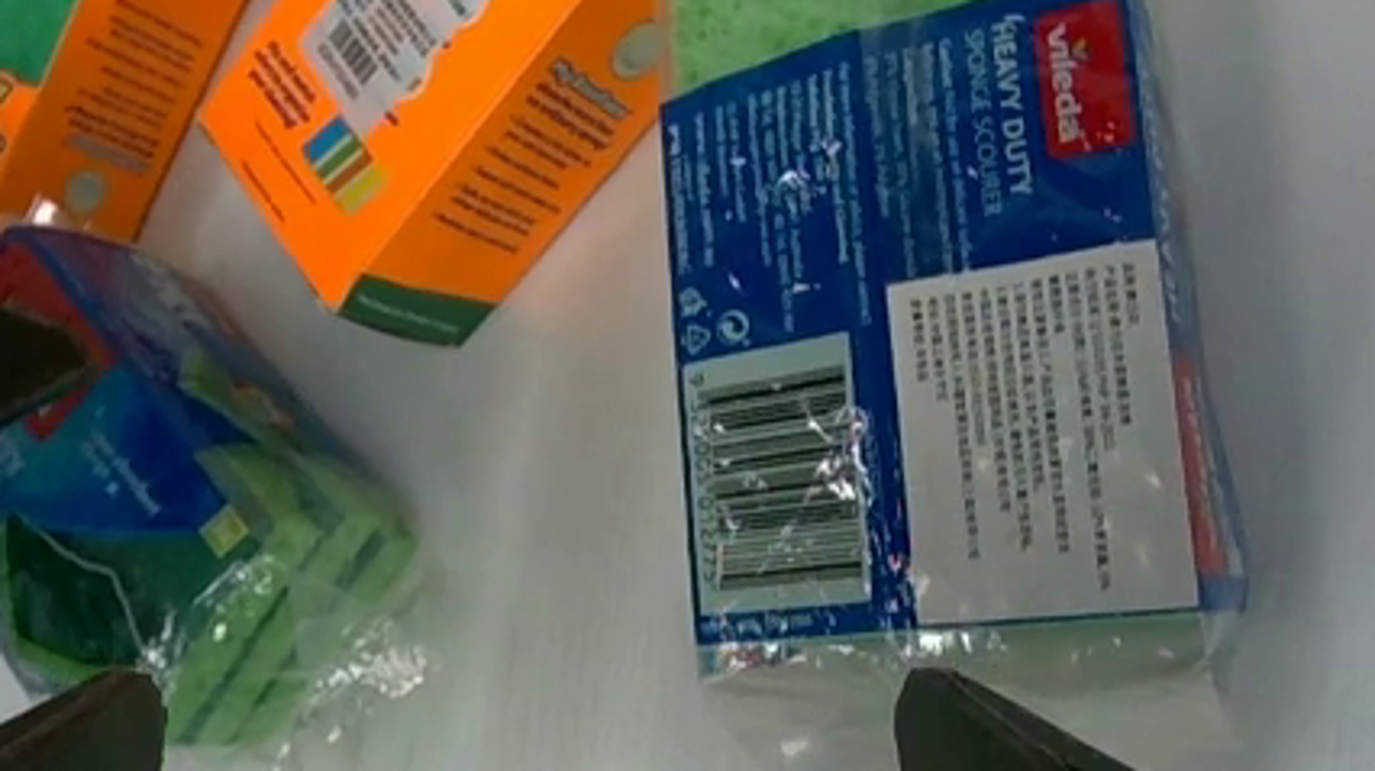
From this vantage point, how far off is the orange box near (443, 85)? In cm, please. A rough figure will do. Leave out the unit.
26

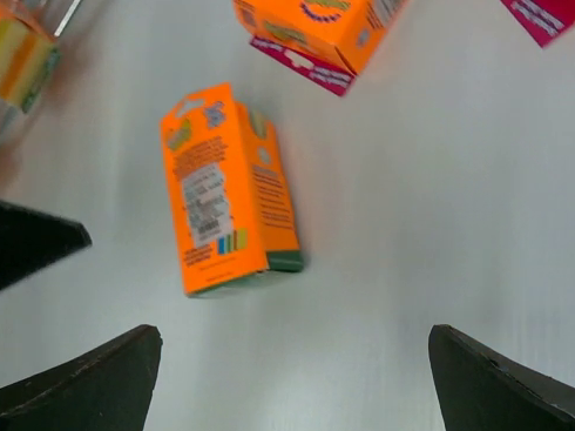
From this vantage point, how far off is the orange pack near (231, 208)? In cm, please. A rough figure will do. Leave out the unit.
29

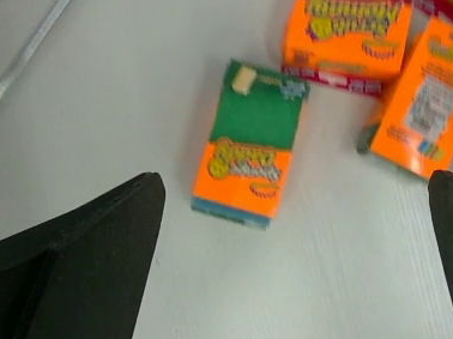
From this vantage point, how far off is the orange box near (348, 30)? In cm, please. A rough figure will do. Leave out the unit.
41

